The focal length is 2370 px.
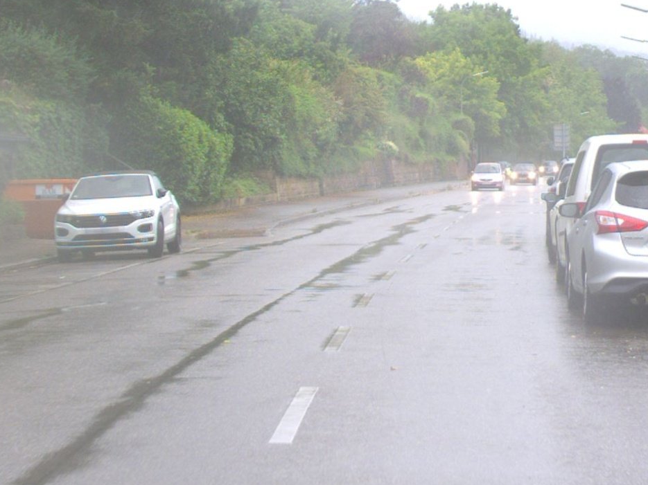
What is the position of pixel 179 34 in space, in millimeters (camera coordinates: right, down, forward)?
(-4011, -5712, 65689)

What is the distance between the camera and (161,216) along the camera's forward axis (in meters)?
39.9

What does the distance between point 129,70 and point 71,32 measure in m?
1.84

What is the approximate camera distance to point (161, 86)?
63766 millimetres

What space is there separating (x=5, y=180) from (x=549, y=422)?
31.4 metres

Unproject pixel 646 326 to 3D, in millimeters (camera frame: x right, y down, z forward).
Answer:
(2855, 742, 20959)

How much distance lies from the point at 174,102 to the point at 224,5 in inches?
170

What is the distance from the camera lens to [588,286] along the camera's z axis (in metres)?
24.4

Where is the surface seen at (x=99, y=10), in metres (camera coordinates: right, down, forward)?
(-6.07, -6.24, 64.37)

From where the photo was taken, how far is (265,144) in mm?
71407

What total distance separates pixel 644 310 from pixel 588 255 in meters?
3.52

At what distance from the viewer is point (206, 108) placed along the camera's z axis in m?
64.3

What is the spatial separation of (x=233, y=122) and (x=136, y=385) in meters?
52.7

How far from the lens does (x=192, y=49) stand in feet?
216

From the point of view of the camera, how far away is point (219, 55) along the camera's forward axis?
6794 cm

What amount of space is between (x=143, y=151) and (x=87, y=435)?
51.3m

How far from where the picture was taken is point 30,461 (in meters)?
11.9

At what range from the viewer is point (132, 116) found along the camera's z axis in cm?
6377
